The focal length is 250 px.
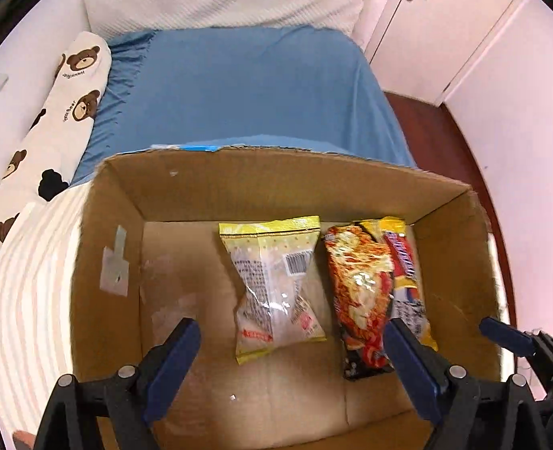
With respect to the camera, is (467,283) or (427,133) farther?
(427,133)

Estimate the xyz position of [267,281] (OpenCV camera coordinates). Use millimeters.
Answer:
(-7, 43, 186)

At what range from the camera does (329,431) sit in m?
0.168

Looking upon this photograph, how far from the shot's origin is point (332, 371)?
193 millimetres

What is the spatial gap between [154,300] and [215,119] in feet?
2.087

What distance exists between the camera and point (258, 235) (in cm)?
20.2

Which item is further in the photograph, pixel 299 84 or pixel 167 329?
pixel 299 84

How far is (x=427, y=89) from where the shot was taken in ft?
4.791

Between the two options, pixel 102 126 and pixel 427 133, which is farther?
pixel 427 133

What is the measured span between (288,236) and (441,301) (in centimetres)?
18.1

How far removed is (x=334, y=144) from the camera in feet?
2.161

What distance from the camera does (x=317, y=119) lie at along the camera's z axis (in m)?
0.704

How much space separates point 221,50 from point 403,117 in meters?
1.259

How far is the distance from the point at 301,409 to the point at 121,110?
976mm

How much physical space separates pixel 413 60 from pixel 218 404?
194.7 cm

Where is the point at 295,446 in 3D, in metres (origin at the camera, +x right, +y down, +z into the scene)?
(0.014, 0.198, 0.156)

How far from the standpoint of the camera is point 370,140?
68.8cm

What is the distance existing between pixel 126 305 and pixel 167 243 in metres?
0.070

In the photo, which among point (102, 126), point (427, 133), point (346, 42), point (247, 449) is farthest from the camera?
point (427, 133)

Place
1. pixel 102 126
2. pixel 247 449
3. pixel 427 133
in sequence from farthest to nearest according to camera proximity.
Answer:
pixel 427 133
pixel 102 126
pixel 247 449

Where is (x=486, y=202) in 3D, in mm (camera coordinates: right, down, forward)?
(1482, -211, 1291)

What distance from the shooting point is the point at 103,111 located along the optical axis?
68.9cm

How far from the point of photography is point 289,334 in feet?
0.592
